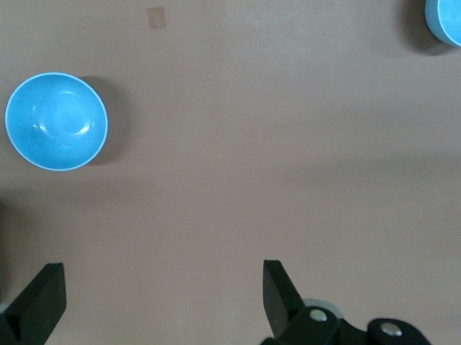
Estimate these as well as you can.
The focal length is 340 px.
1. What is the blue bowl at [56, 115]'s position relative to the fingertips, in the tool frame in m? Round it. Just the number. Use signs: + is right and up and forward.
(-0.18, 0.07, 0.33)
